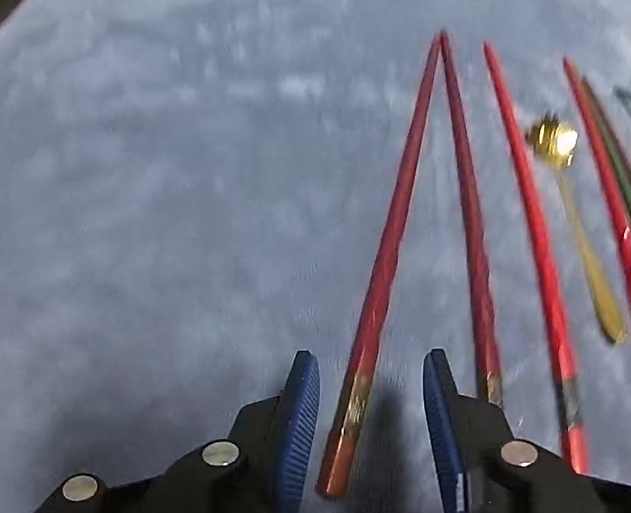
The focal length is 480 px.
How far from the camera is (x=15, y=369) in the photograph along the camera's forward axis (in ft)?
0.452

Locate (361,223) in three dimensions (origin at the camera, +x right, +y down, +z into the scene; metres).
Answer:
(0.018, -0.013, 0.183)

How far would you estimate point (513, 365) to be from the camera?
0.163 meters

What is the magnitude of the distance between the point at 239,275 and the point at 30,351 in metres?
0.081

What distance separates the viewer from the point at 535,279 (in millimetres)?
182

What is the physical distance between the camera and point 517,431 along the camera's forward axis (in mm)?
151

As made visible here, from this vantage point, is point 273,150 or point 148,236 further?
point 273,150

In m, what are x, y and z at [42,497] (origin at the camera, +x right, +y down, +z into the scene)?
(-0.089, 0.076, 0.120)

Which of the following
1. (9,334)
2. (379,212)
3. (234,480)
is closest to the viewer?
(234,480)

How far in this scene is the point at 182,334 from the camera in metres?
0.153

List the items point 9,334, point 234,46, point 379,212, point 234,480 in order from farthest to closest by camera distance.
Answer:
point 234,46 > point 379,212 > point 9,334 > point 234,480

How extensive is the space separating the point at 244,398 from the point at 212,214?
0.069 metres

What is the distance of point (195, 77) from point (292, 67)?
0.048 meters

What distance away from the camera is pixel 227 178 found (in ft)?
0.606

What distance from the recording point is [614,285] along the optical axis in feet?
0.612

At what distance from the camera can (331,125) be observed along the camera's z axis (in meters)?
0.206

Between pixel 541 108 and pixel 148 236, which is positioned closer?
pixel 148 236

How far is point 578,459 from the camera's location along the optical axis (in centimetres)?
14.3

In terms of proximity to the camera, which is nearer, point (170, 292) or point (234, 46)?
point (170, 292)

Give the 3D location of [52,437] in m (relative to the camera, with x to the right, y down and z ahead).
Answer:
(-0.086, 0.058, 0.130)

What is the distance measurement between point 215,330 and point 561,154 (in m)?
0.180

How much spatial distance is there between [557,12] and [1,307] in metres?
0.407

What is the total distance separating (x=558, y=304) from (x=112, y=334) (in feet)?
0.550
